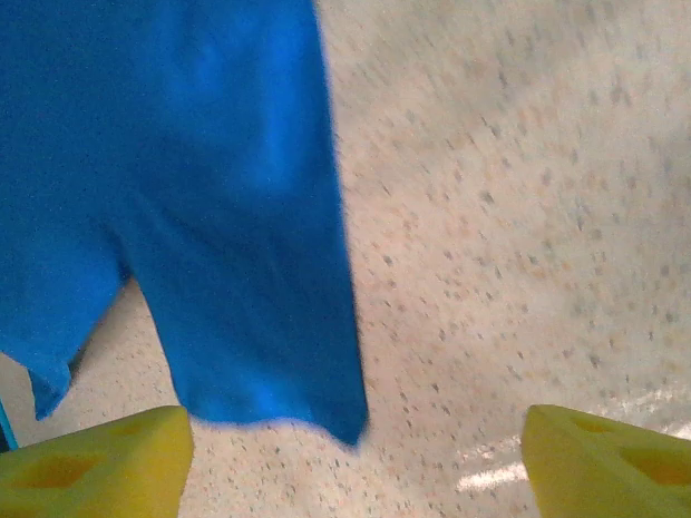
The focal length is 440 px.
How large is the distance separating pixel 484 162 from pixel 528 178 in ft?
0.055

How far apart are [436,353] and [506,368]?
2.9 cm

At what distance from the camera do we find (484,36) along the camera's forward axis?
0.146m

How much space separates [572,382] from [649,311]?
3.5 centimetres

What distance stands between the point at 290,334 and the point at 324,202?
73 millimetres

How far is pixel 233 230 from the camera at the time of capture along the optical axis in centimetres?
23.6

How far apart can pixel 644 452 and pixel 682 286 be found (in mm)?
79

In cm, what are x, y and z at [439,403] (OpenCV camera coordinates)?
(4.0, 6.2, 18.4)

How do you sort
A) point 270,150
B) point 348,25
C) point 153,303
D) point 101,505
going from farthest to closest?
point 153,303 > point 270,150 > point 348,25 > point 101,505

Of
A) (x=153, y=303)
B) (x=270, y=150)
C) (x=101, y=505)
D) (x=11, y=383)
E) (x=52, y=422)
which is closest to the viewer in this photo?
(x=101, y=505)

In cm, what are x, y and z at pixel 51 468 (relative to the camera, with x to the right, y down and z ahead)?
(-4.9, 3.5, 7.1)

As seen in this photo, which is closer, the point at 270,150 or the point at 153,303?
the point at 270,150

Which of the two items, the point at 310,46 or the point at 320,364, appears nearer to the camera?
the point at 310,46

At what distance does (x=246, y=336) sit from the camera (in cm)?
25.0

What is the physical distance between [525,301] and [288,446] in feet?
0.551

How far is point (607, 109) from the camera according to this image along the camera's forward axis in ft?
0.423

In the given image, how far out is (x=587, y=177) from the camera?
0.135m

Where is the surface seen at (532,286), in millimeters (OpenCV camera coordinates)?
(65, 10, 152)

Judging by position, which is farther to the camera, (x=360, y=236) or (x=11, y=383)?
(x=11, y=383)

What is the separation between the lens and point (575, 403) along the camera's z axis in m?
0.150

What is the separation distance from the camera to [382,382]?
20.1cm

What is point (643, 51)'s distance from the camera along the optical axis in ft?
0.398

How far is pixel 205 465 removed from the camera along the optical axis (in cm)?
31.7
